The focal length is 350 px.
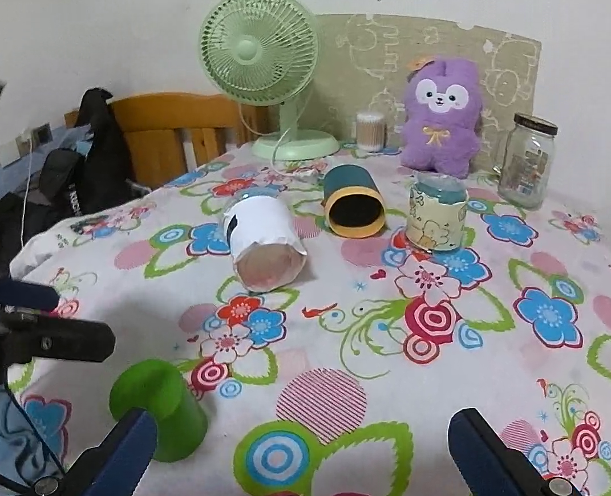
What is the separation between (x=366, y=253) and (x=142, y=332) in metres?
0.23

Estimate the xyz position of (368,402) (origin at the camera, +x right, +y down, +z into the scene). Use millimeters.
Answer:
(43, 102, 215)

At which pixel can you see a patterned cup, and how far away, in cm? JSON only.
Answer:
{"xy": [436, 213], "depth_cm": 33.9}

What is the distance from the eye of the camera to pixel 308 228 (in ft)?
1.35

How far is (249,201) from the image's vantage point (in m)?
0.32

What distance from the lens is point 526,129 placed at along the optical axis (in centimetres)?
42.7

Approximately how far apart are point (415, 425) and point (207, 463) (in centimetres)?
13.5

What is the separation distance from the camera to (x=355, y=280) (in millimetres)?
328

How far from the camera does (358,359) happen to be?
0.25 m

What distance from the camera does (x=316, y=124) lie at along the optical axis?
2.492ft

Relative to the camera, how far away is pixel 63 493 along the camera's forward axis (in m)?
0.05

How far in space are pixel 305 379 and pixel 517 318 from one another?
20.1 cm

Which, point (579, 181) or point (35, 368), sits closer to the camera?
point (35, 368)

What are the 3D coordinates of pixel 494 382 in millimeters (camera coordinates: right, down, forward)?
(142, 94, 220)

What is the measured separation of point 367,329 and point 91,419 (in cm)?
22.8

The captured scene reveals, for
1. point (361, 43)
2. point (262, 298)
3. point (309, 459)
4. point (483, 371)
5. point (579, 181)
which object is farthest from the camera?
point (361, 43)

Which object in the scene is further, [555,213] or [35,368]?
[555,213]

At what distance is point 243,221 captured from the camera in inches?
11.83
